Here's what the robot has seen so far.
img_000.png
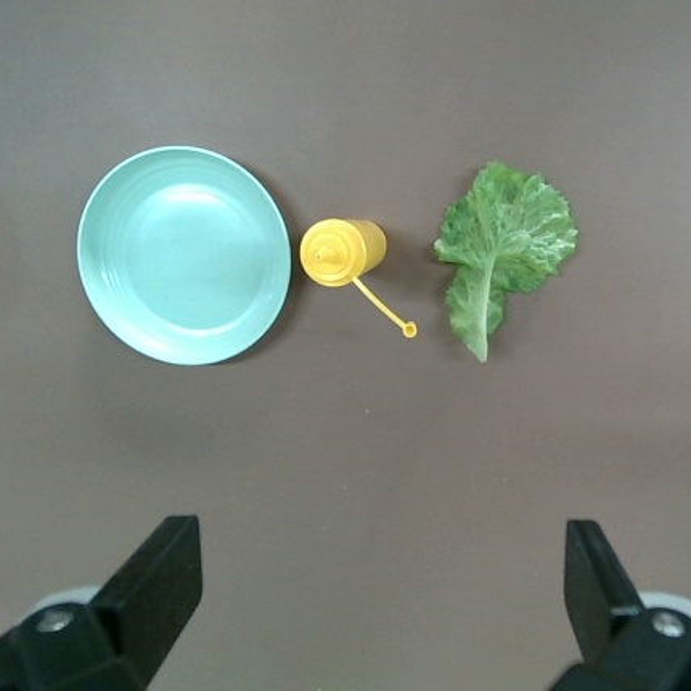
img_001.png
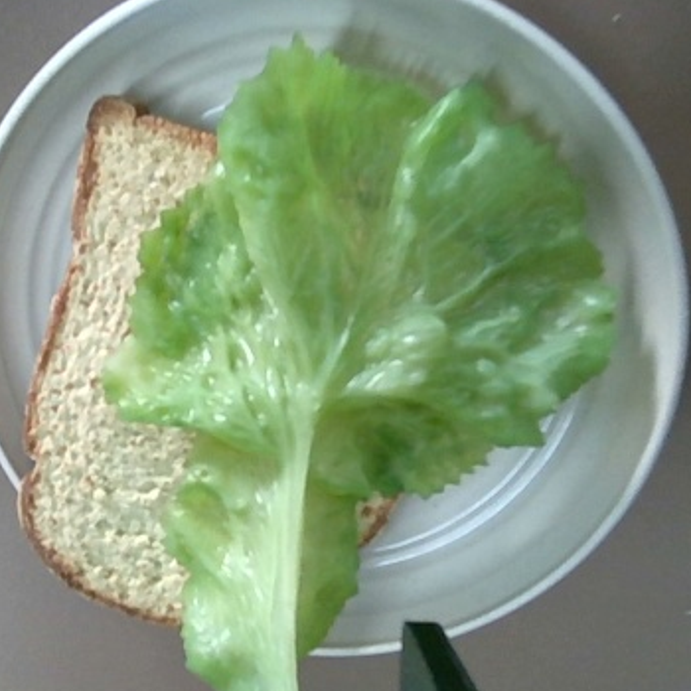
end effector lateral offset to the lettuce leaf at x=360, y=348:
1.6 inches right
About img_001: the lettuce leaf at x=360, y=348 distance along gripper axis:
1.1 inches
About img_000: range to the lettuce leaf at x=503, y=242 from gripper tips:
16.2 inches
